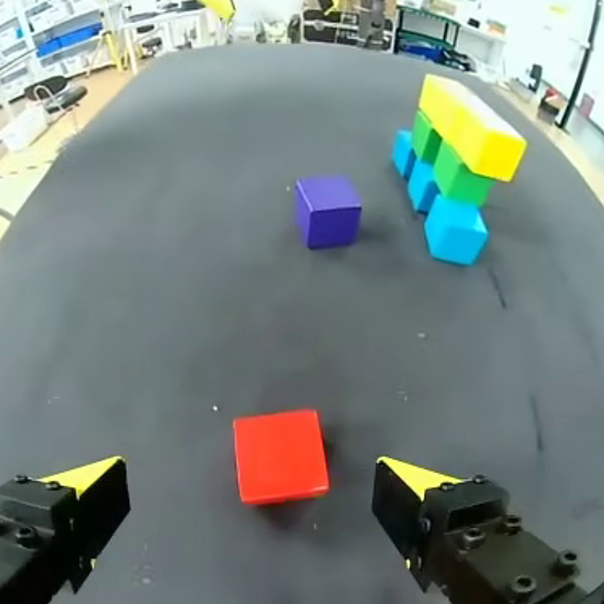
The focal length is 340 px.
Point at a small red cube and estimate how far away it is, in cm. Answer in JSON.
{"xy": [279, 447], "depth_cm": 11.3}
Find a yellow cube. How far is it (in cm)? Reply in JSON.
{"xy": [488, 144], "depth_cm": 12.8}
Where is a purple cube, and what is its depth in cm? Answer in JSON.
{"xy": [326, 199], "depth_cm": 17.4}
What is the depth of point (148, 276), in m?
0.19
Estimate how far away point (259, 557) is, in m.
0.12
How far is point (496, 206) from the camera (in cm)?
22.3
